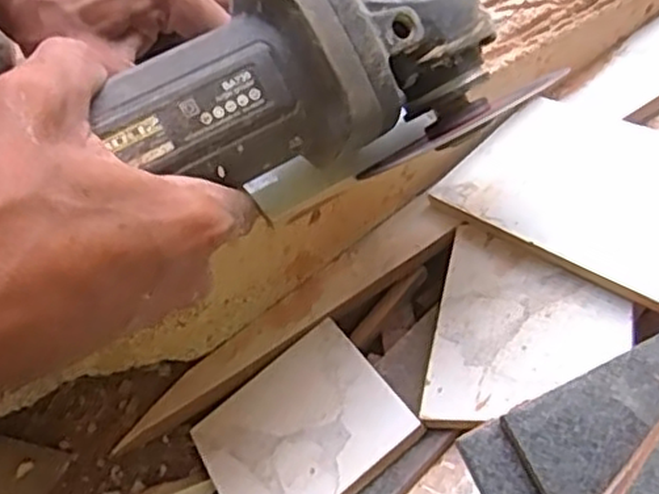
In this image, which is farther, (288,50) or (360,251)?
(360,251)

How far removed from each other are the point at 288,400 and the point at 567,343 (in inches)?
5.40

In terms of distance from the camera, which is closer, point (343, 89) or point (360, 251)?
point (343, 89)

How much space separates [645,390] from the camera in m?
0.276

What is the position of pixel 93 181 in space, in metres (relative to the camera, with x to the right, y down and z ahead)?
(-0.072, -0.020, 0.238)

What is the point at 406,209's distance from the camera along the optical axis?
41.9cm

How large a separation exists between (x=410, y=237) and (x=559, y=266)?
8.9 centimetres

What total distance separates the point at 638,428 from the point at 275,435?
0.550 feet

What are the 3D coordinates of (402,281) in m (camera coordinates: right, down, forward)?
(0.038, 0.018, 0.393)

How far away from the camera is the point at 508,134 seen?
0.412m

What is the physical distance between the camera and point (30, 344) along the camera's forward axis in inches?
8.99

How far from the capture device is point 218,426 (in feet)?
1.236

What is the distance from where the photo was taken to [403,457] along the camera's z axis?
0.328 metres

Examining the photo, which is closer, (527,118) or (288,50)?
(288,50)

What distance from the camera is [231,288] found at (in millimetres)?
381

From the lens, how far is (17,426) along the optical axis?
40.2 centimetres

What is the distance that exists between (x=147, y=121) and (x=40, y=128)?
42 millimetres

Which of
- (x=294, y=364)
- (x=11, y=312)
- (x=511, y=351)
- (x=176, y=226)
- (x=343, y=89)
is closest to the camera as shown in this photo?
(x=11, y=312)

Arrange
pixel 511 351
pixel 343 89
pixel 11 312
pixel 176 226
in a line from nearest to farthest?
1. pixel 11 312
2. pixel 176 226
3. pixel 343 89
4. pixel 511 351

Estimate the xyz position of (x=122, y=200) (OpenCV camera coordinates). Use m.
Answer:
(-0.064, -0.014, 0.241)

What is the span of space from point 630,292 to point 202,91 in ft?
0.628

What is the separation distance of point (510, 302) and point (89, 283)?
7.59 inches

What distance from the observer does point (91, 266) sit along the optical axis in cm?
23.3
